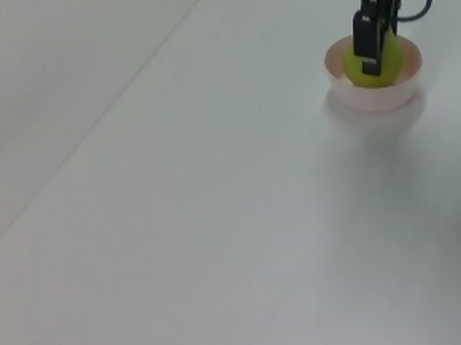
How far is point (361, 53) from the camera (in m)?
1.050
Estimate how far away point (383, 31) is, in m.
1.056
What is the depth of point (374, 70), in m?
1.081
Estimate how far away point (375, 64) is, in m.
1.082
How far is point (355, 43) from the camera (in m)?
1.038
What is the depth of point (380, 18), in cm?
105.0
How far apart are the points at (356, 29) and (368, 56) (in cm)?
4.1
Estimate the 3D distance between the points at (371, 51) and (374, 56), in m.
0.007
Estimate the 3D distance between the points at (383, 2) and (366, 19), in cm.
3.5
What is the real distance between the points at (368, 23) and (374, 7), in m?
0.025
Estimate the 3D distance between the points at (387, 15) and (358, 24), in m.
0.049
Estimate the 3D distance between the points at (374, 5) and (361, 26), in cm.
3.1
